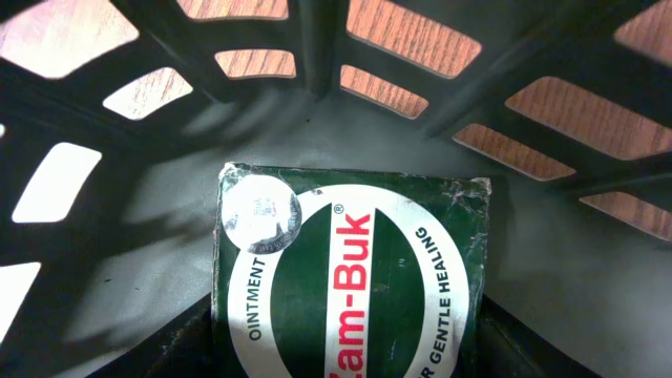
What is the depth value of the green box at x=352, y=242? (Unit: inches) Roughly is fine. ~3 inches.
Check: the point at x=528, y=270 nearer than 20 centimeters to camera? Yes.
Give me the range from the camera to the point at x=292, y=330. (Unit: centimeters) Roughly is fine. ~7 centimeters.
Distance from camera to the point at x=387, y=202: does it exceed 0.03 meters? Yes.
